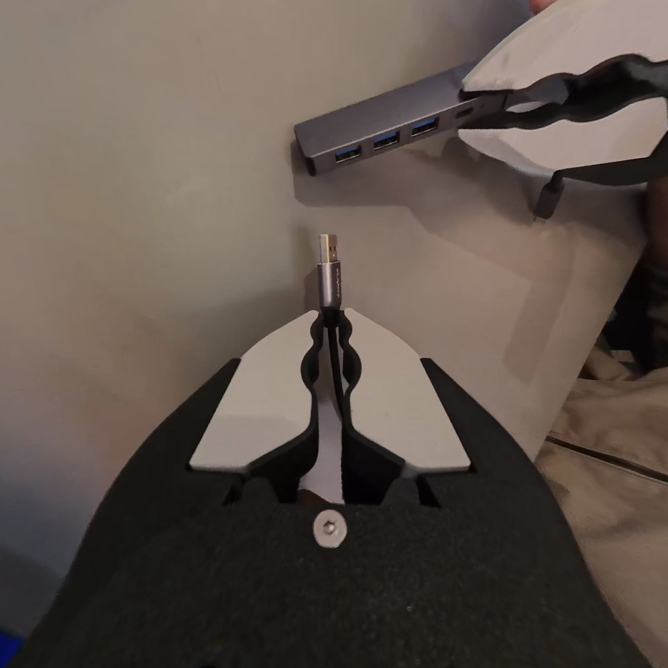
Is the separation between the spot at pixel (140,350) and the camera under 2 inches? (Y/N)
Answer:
N
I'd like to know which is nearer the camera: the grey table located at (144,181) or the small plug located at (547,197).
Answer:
the grey table
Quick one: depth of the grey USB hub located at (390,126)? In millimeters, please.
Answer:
126 millimeters
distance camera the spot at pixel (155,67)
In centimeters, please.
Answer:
12.7 centimeters
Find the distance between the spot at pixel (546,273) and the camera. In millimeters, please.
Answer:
236 millimeters
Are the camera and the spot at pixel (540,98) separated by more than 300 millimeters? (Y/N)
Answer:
N
